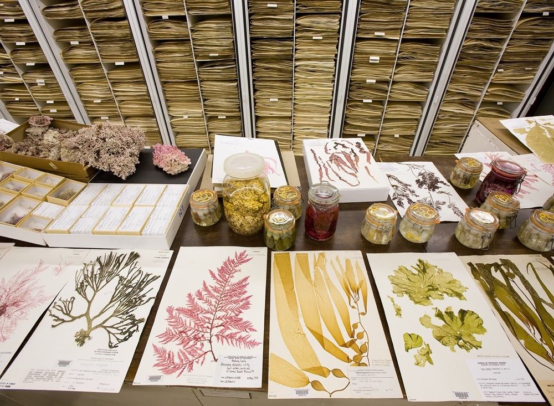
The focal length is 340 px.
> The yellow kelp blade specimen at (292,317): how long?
A ruler laid along the yellow kelp blade specimen at (292,317) would read about 0.316 meters.
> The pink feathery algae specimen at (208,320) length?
Measured end to end, the pink feathery algae specimen at (208,320) is approximately 0.369 meters.
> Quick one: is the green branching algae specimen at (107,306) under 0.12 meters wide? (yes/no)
No
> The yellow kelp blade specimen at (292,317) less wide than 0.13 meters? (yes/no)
Yes
